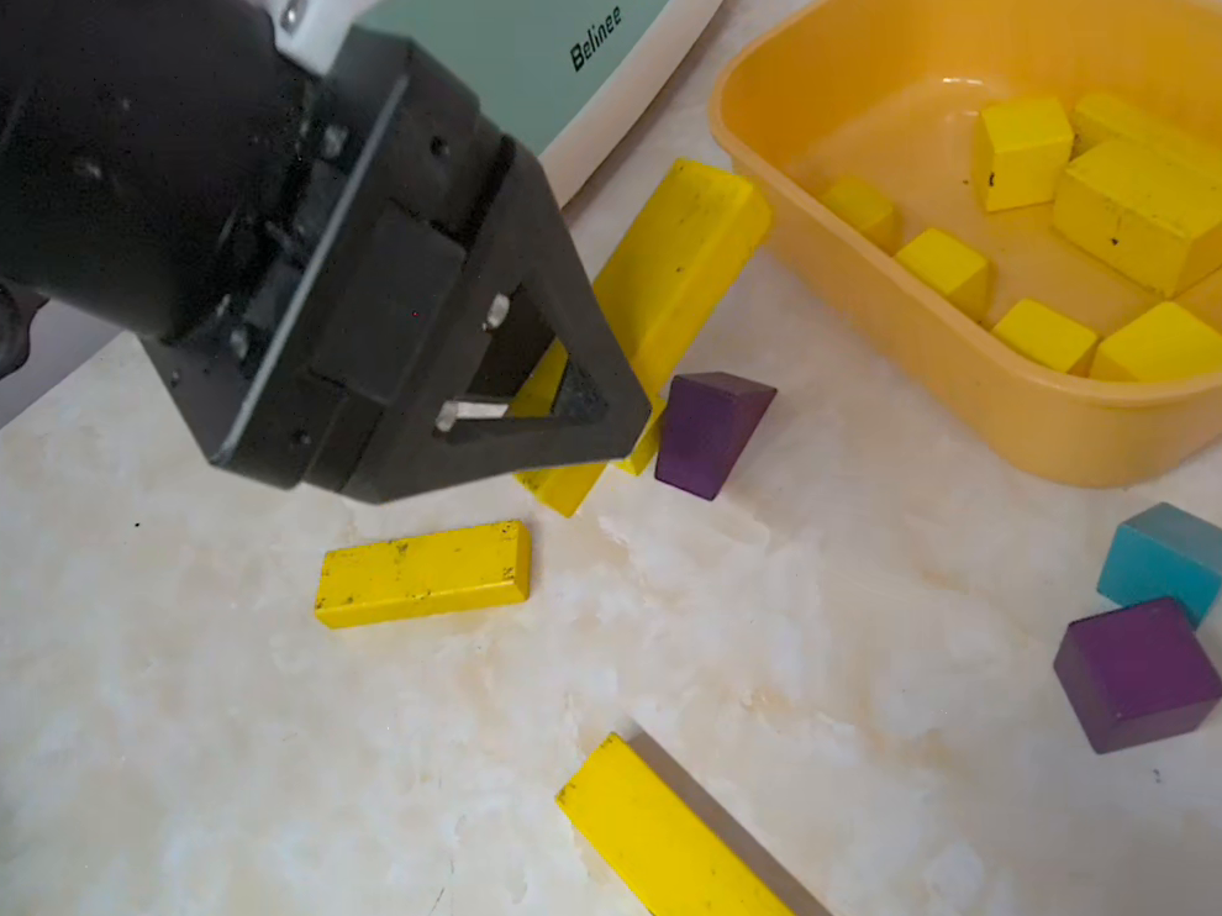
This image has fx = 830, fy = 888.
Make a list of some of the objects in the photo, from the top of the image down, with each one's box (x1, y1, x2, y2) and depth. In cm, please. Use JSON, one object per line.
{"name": "yellow cube", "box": [973, 98, 1075, 212], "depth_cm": 34.3}
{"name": "yellow cube", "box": [821, 175, 900, 253], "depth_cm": 35.3}
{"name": "yellow cube", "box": [896, 228, 992, 320], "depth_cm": 32.0}
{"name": "yellow cube", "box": [992, 299, 1097, 374], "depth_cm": 29.7}
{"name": "purple cube", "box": [655, 373, 776, 500], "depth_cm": 32.9}

